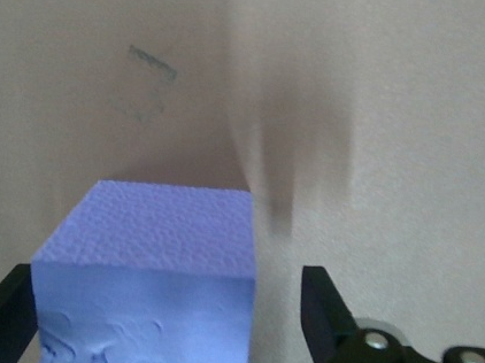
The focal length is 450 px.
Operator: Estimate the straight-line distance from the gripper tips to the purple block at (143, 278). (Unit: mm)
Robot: 56 mm.
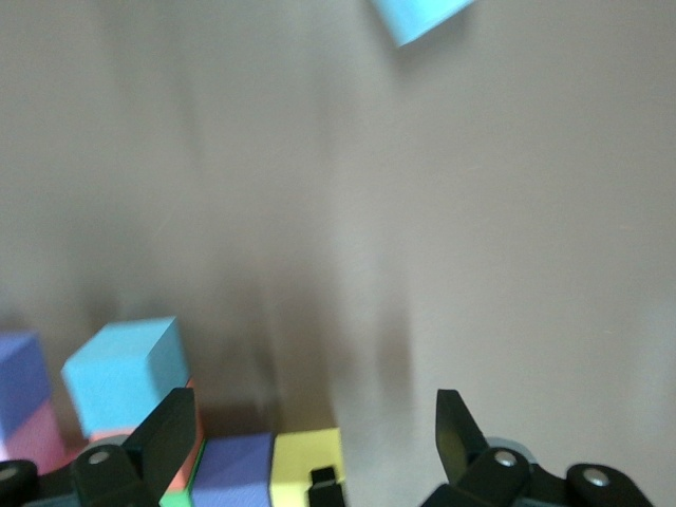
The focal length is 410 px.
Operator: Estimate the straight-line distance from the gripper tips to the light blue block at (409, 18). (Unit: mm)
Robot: 248 mm.
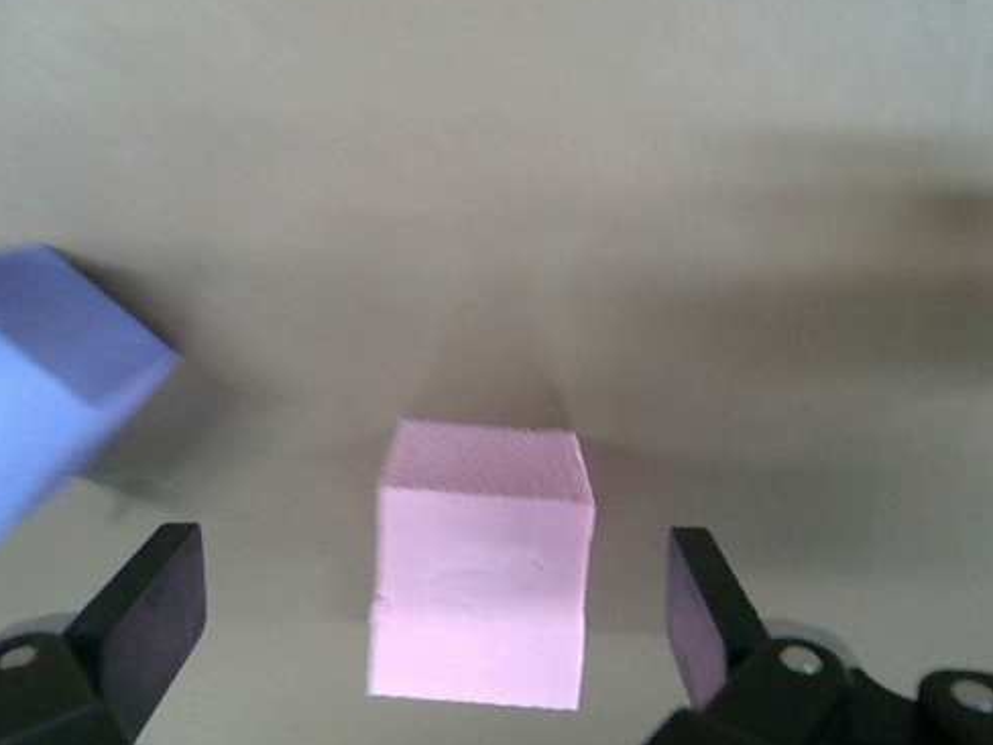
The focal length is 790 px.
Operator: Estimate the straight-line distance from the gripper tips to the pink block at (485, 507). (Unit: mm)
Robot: 51 mm.
